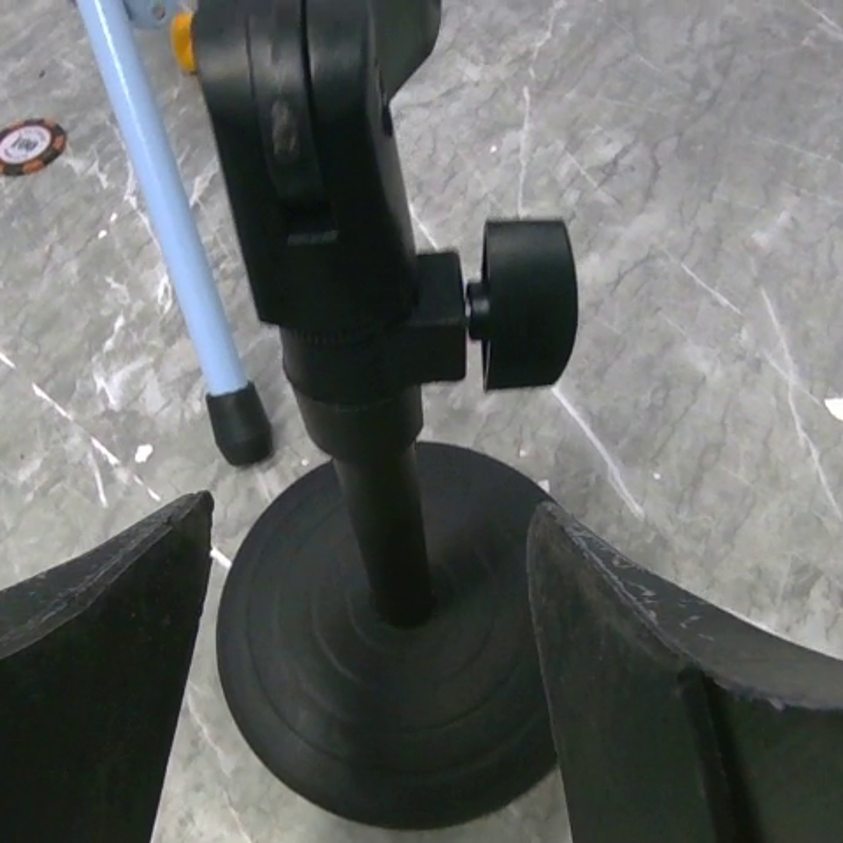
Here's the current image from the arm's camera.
[request] With pixel x increasing to the right, is the poker chip at (25, 148)'s x-coordinate minus the image centre's x positive or negative?
[reply] negative
[request] To line up the gripper with the poker chip at (25, 148), which way, right or left, should the gripper be moved in the camera's view?
[reply] left
